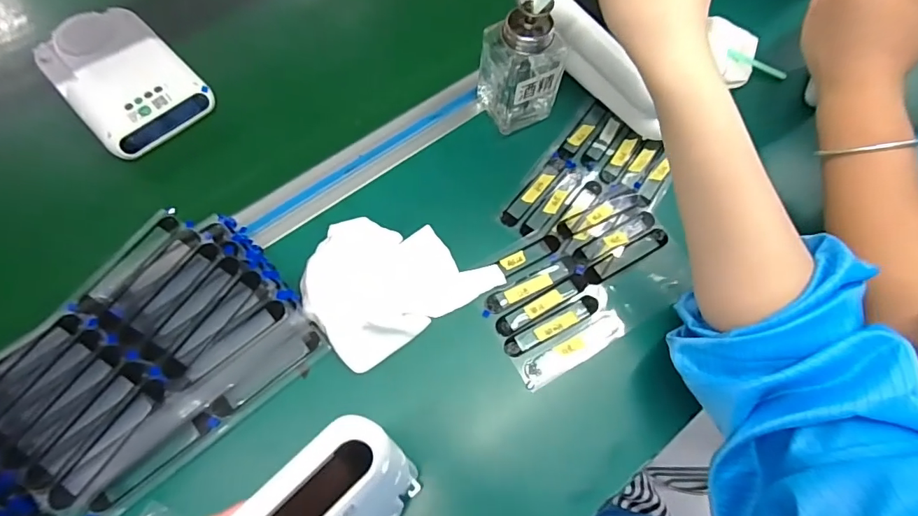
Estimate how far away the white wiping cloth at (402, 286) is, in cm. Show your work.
Edge pixels: (346, 365), (499, 266)
True size: about 13.8 cm
Apparent size = sqrt((499 - 346)^2 + (365 - 266)^2) = 182 px
Focal length: about 480 px
Depth = focal length * true size / apparent size = 480 * 13.8 / 182 = 36.4 cm
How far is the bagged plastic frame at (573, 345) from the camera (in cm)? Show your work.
Edge pixels: (524, 381), (621, 319)
True size: about 8.5 cm
Apparent size = sqrt((621 - 524)^2 + (381 - 319)^2) = 115 px
Depth = focal length * true size / apparent size = 480 * 8.5 / 115 = 35.5 cm
